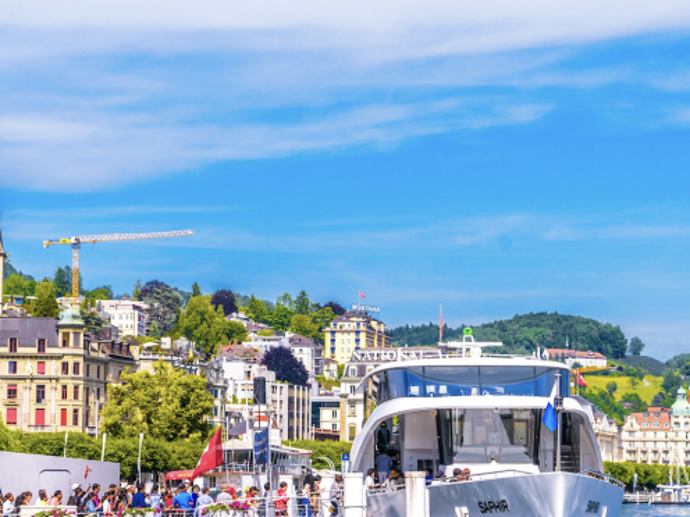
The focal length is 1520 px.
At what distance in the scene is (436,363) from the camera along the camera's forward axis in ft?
127

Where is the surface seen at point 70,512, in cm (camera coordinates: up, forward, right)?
(-675, 4015, -730)

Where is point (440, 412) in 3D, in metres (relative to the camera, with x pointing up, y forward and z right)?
(-3.90, 38.54, 2.42)

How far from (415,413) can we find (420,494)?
677 centimetres

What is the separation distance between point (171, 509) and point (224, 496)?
8.14 ft

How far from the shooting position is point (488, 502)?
33706 millimetres

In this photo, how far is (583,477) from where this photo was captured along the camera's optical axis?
3286 centimetres

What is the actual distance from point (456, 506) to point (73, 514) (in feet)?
37.0

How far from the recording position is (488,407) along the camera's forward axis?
122 feet

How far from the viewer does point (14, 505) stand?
136ft

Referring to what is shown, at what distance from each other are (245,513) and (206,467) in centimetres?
205

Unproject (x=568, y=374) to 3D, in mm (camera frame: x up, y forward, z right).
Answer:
(-3044, 39849, 5838)

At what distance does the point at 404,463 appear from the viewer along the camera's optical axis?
39190mm

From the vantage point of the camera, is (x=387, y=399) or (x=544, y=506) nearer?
(x=544, y=506)

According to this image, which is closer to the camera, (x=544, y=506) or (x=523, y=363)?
(x=544, y=506)

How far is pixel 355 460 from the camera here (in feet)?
133

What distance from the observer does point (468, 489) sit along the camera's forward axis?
34.0 m

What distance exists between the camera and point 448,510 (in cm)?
3496

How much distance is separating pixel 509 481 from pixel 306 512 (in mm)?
13713

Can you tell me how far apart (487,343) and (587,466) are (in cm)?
538

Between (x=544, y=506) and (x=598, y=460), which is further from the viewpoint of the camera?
(x=598, y=460)
